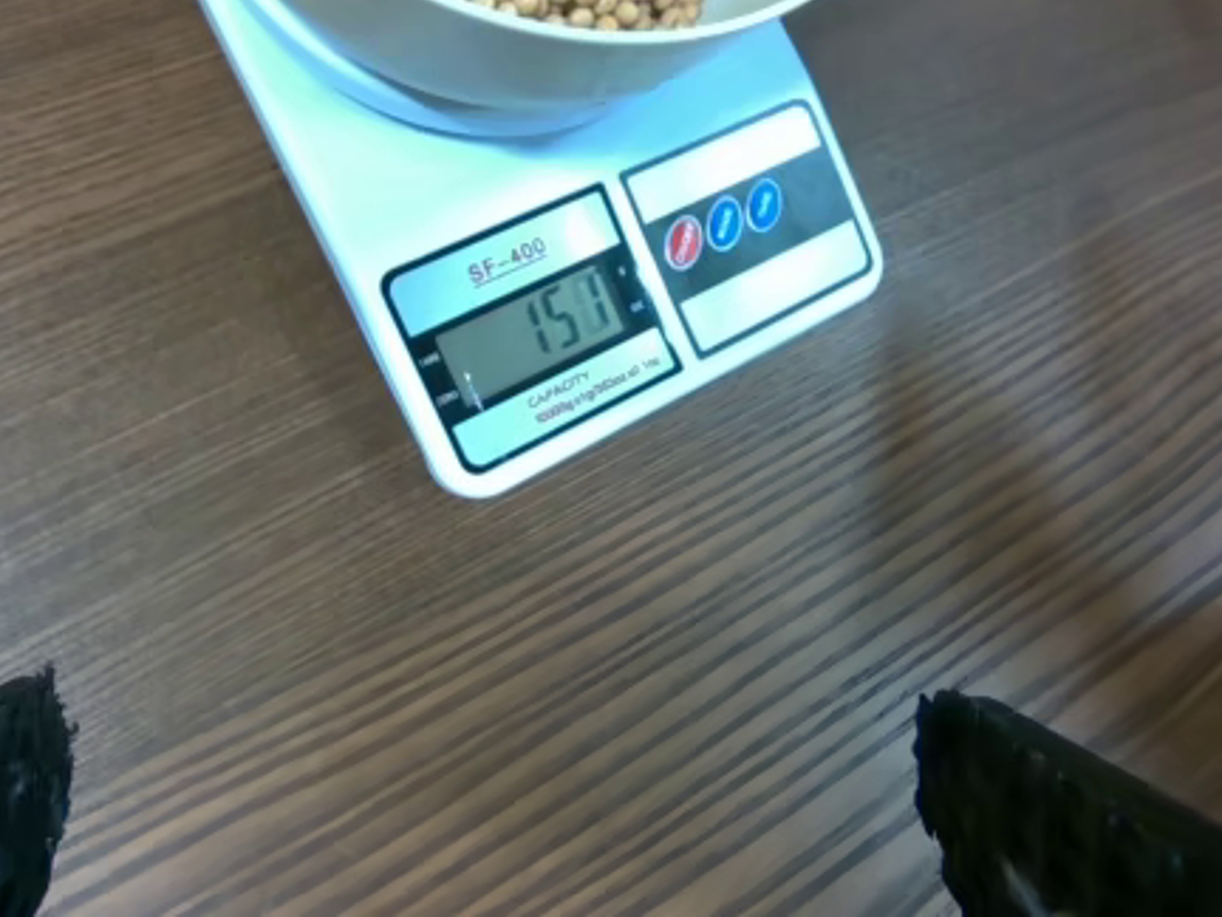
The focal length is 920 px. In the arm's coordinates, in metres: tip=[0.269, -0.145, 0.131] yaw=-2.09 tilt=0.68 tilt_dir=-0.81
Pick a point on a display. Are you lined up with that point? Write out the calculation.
Display: pixel (544, 326)
Spot straight below the gripper: (380, 643)
Offset right in the image ≈ 0.038 m
Offset up in the image ≈ 0.081 m
Image right, in the arm's axes = (cos(yaw), sin(yaw)) = (cos(-2.09), sin(-2.09)) = (-0.496, -0.868)
Image up, in the arm's axes = (-sin(yaw), cos(yaw)) = (0.868, -0.496)
Move = offset right · image right + offset up · image up = 0.038 · (-0.496, -0.868) + 0.081 · (0.868, -0.496) = (0.051, -0.073) m
New position = tip + move = (0.269, -0.145) + (0.051, -0.073) = (0.320, -0.218) m
Length of the move = √(0.051² + (-0.073)²) = 0.089 m
Lined up (within 0.02 m)? 0.089 ≥ 0.02, so no
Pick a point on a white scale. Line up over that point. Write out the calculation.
White scale: pixel (581, 264)
Spot straight below the gripper: (380, 643)
Offset right in the image ≈ 0.047 m
Offset up in the image ≈ 0.098 m
Image right, in the arm's axes = (cos(yaw), sin(yaw)) = (cos(-2.09), sin(-2.09)) = (-0.496, -0.868)
Image up, in the arm's axes = (-sin(yaw), cos(yaw)) = (0.868, -0.496)
Move = offset right · image right + offset up · image up = 0.047 · (-0.496, -0.868) + 0.098 · (0.868, -0.496) = (0.062, -0.089) m
New position = tip + move = (0.269, -0.145) + (0.062, -0.089) = (0.331, -0.234) m
Length of the move = √(0.062² + (-0.089)²) = 0.108 m
Lined up before the move (within 0.02 m)? 0.108 ≥ 0.02, so no
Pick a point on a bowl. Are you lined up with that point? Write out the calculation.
Bowl: pixel (487, 58)
Spot straight below the gripper: (380, 643)
Offset right in the image ≈ 0.008 m
Offset up in the image ≈ 0.112 m
Image right, in the arm's axes = (cos(yaw), sin(yaw)) = (cos(-2.09), sin(-2.09)) = (-0.496, -0.868)
Image up, in the arm's axes = (-sin(yaw), cos(yaw)) = (0.868, -0.496)
Move = offset right · image right + offset up · image up = 0.008 · (-0.496, -0.868) + 0.112 · (0.868, -0.496) = (0.093, -0.062) m
New position = tip + move = (0.269, -0.145) + (0.093, -0.062) = (0.362, -0.207) m
Length of the move = √(0.093² + (-0.062)²) = 0.112 m
Lined up (within 0.02 m)? 0.112 ≥ 0.02, so no
